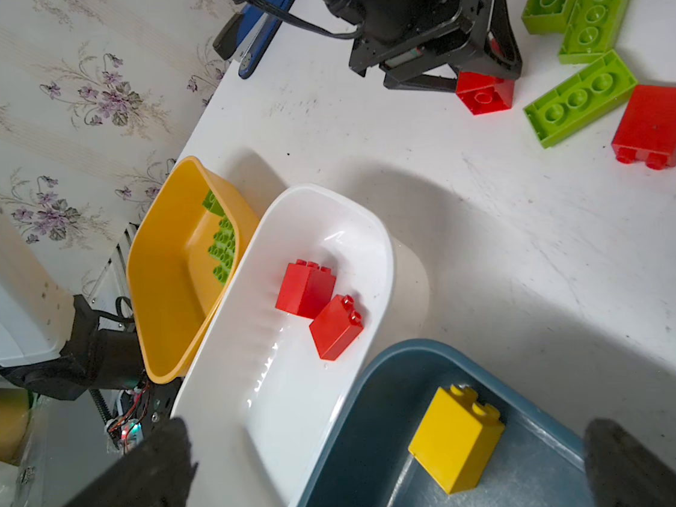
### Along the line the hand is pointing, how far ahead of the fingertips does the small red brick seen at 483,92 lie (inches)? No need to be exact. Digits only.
10

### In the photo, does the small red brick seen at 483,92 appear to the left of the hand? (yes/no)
no

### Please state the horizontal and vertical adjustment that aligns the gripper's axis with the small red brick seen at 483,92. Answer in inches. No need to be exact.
right: 3 and up: 1

